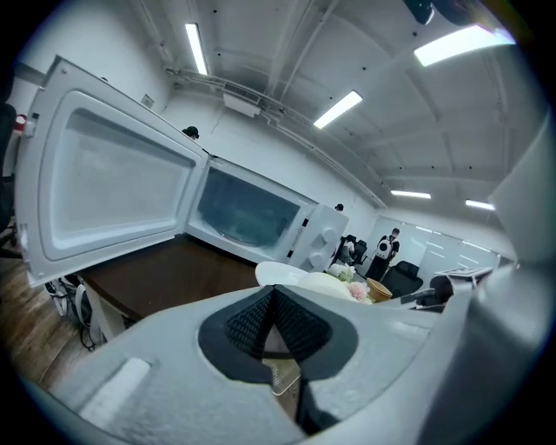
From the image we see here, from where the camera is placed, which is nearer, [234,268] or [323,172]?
[234,268]

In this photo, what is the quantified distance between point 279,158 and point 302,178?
0.864 meters

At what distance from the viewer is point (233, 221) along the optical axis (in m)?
0.390

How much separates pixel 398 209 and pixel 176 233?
5.617 meters

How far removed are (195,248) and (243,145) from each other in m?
3.527

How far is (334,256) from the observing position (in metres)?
0.552

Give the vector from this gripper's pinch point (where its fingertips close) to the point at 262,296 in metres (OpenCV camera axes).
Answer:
(-0.018, 0.002, -0.022)

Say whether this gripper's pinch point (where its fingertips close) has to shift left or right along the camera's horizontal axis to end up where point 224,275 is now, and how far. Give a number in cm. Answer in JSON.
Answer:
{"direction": "left", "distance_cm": 13.0}

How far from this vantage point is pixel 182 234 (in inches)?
13.82

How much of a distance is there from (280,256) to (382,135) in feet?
13.140

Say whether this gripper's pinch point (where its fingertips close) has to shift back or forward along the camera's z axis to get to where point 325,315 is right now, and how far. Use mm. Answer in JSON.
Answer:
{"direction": "back", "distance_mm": 49}

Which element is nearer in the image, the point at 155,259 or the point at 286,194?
the point at 155,259

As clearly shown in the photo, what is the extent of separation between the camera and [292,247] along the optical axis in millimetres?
383

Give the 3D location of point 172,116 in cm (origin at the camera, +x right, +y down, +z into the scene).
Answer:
(-285.1, -287.1, 246.1)

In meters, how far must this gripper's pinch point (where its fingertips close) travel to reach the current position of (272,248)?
0.302

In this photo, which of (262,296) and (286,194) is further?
(286,194)

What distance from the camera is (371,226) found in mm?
4394

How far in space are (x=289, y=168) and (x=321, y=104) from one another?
1.817 m

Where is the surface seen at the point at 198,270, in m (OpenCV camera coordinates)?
(-0.171, 0.110, 0.256)

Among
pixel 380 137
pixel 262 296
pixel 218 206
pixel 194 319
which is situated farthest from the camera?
pixel 380 137

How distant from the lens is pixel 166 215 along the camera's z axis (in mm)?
259

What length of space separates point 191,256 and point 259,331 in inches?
11.24

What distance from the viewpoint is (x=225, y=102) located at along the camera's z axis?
8.577 ft

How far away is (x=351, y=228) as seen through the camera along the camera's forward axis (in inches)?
166.74

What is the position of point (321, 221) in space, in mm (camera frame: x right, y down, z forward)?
(124, 0, 344)

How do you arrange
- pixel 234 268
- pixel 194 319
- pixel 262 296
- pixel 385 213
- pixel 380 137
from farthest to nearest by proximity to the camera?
pixel 385 213 > pixel 380 137 > pixel 234 268 > pixel 262 296 > pixel 194 319

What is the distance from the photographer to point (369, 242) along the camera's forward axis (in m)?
4.356
